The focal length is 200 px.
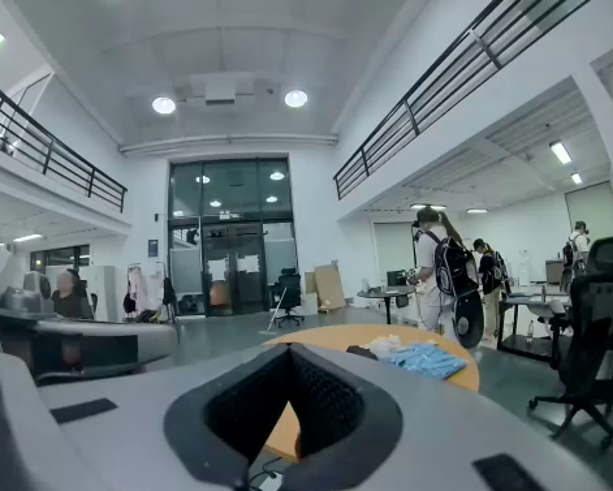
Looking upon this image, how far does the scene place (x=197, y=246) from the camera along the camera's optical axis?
178.57 inches

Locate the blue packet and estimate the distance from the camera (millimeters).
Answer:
[427,362], 543 millimeters

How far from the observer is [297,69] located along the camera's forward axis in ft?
10.813

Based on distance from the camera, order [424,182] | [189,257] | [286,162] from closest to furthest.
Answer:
[424,182]
[189,257]
[286,162]

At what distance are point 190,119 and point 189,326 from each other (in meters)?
4.902

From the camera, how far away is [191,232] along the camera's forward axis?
4.548m

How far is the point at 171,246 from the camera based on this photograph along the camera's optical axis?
436.0 cm

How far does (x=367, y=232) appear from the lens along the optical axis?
5.505 metres

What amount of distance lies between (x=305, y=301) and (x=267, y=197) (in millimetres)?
2889

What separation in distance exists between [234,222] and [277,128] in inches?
111.32

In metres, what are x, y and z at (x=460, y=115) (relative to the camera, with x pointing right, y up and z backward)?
(1.809, 1.507, -1.720)

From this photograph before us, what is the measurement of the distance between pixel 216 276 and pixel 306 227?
2.614 metres

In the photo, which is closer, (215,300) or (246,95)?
(246,95)

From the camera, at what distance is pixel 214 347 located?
2.650 metres

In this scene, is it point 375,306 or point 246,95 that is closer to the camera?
point 246,95

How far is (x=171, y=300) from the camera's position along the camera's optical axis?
3804 mm

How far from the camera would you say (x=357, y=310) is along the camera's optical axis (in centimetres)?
444.8

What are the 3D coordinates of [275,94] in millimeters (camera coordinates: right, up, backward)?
(-687, 3508, -3848)
